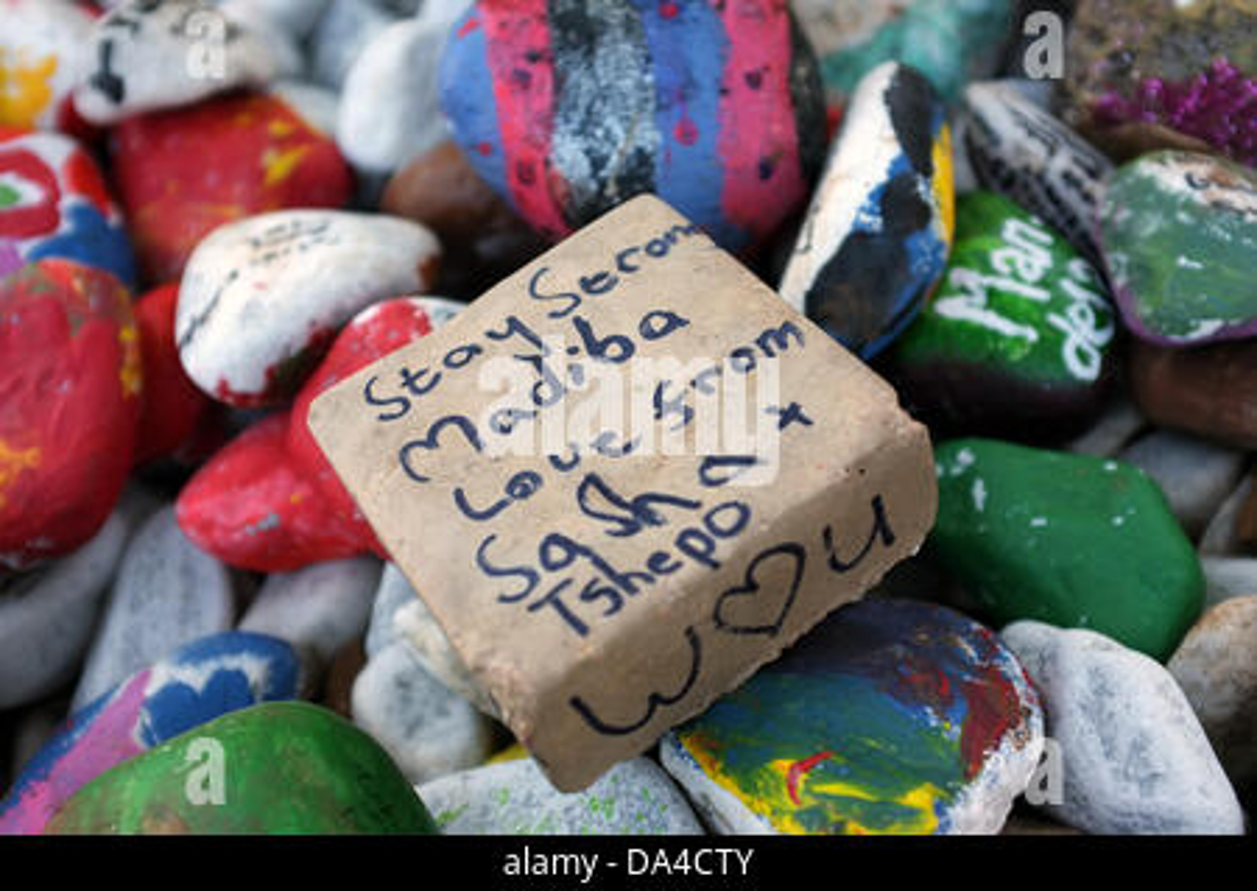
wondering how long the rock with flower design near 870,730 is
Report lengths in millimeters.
Around 74mm.
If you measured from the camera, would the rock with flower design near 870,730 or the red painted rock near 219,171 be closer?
The rock with flower design.
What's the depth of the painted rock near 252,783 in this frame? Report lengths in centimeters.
Around 28.0cm.
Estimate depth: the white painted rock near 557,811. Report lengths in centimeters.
Around 31.4cm.
